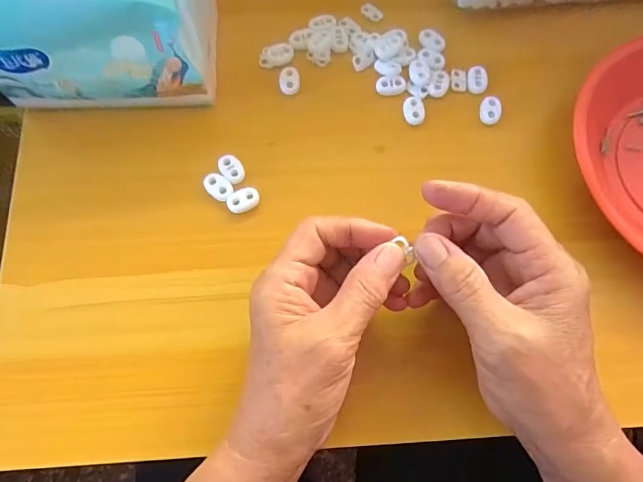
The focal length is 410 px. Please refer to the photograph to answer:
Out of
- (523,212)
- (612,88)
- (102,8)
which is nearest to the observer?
(523,212)

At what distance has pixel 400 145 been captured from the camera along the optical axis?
31.0 cm

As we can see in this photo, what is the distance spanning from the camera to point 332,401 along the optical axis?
0.200 m

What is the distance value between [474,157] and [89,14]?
26.9 cm

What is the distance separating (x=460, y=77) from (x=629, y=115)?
13.0 centimetres

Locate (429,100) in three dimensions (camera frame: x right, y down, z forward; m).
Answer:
(0.082, -0.107, 0.315)

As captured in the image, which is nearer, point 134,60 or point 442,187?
point 442,187

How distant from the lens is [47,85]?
275mm

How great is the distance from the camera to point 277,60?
1.045ft

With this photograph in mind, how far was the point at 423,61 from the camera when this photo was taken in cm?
31.6

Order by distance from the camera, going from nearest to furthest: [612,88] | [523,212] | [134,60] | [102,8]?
[523,212] → [102,8] → [134,60] → [612,88]

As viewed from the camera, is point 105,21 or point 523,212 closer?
point 523,212

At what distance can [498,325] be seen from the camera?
19.2 centimetres

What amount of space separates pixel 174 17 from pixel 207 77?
4.8 cm

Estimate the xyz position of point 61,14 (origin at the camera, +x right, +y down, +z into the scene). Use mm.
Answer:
(-152, -133, 242)

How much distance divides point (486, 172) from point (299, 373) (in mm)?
204

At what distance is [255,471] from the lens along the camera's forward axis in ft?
0.641

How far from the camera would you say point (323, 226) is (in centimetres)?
22.3

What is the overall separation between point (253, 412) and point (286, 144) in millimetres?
187

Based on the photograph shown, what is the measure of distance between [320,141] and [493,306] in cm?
17.4

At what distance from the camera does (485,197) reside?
210 mm

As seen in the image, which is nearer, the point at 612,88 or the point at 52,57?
the point at 52,57

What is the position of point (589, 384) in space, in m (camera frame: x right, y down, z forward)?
(0.125, 0.067, 0.193)
